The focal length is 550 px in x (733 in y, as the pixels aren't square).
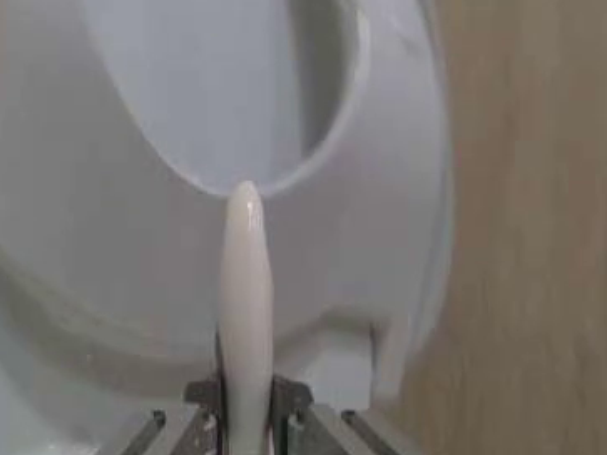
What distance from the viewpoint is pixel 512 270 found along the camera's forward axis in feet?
2.196

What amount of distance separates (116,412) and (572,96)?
57.8 cm

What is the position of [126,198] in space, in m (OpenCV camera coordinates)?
(-0.086, -0.011, 0.252)

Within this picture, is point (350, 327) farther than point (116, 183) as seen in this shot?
Yes

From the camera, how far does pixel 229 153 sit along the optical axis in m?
0.358

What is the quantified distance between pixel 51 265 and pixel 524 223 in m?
0.569

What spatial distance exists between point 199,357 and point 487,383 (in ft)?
1.523

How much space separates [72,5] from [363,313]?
9.20 inches

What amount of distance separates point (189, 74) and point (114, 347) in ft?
0.493

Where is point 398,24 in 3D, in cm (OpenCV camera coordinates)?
(6.5, -10.7, 39.2)

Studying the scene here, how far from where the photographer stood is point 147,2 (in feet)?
1.134

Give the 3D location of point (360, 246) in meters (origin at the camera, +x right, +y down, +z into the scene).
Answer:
(0.036, 0.009, 0.368)

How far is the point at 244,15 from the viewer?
393mm

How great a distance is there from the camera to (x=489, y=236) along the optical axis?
2.293 ft

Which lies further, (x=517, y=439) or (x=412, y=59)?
(x=517, y=439)

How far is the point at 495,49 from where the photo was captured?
73.5cm

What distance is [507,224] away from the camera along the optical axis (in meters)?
0.684

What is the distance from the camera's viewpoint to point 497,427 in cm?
65.3

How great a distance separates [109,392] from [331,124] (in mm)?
191

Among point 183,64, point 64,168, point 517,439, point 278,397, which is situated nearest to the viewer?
point 278,397

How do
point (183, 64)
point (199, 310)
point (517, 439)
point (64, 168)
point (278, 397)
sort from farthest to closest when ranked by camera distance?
point (517, 439) > point (183, 64) > point (199, 310) > point (64, 168) > point (278, 397)

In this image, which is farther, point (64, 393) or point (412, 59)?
point (412, 59)

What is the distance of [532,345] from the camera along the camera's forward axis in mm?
641
